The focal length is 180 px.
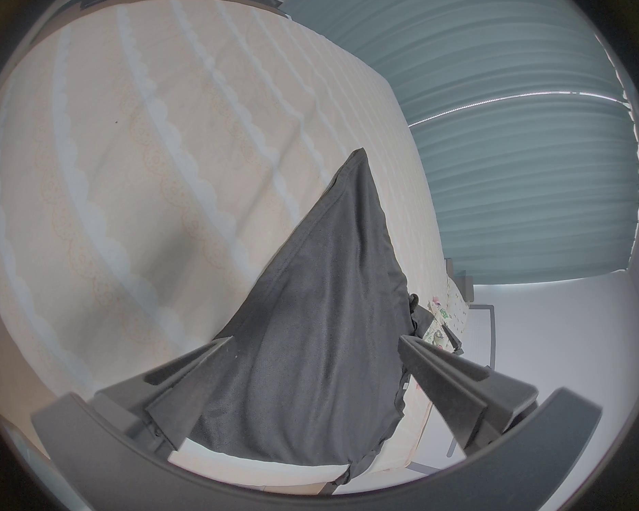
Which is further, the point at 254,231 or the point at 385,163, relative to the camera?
the point at 385,163

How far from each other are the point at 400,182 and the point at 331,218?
1.278 ft

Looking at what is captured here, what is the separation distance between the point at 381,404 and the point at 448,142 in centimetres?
159.9

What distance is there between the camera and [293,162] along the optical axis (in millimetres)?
187

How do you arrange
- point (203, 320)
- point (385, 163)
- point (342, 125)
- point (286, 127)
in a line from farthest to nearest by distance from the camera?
point (385, 163) → point (342, 125) → point (286, 127) → point (203, 320)

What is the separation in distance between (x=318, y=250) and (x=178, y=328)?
0.152 m

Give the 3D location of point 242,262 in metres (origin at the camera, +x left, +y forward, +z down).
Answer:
(0.064, 0.140, 0.006)

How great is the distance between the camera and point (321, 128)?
0.754 ft

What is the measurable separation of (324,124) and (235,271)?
0.251 metres

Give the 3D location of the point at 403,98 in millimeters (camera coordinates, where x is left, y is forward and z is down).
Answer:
(-627, 968, -1156)

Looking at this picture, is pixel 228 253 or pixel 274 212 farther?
pixel 274 212

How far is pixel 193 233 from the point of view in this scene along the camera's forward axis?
0.368 feet

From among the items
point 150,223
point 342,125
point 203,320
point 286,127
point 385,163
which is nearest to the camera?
point 150,223

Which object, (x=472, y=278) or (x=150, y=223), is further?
(x=472, y=278)

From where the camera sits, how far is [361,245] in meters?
0.266

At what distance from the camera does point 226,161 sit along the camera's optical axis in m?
0.130

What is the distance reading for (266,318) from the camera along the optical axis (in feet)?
0.483

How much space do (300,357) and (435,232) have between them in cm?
117.6

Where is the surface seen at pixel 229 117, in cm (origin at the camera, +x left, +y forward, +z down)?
(8.4, 13.1, -13.1)

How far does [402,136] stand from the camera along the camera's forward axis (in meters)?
0.671

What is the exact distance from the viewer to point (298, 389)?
6.44 inches

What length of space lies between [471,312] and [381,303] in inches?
73.40

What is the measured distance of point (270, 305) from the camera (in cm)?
15.1
